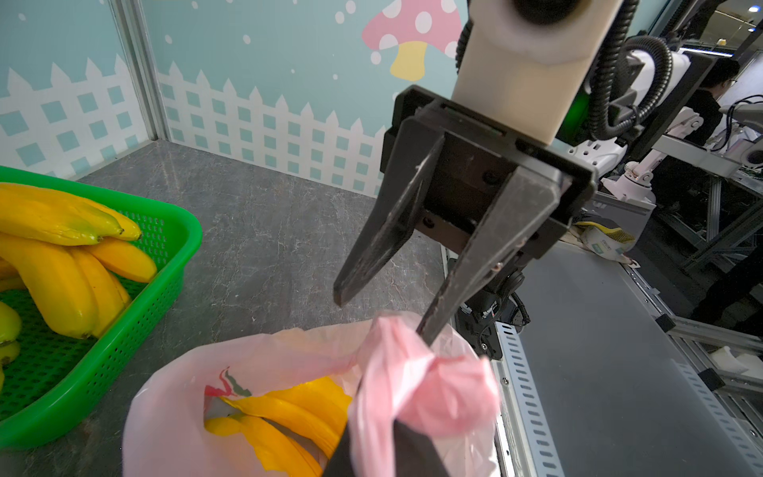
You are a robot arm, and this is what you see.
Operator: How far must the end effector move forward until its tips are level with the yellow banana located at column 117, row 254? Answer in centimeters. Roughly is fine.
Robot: 21 cm
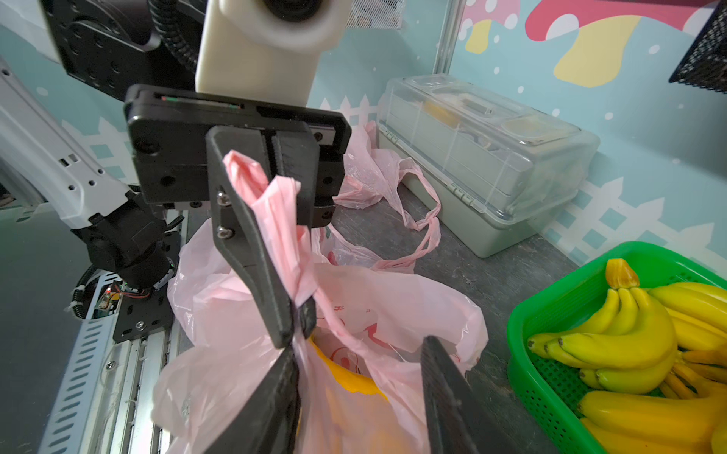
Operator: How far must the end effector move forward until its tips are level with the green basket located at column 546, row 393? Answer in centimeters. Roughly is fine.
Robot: 10 cm
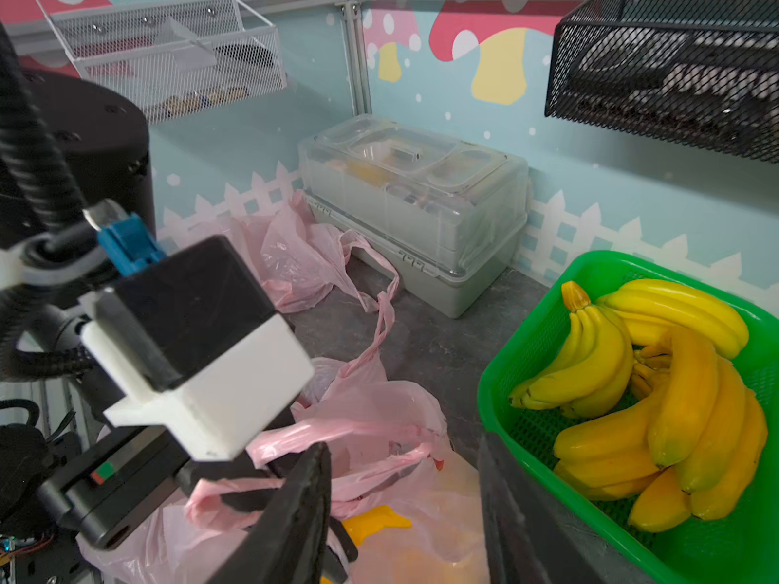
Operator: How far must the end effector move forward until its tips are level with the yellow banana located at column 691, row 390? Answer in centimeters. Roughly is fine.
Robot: 18 cm
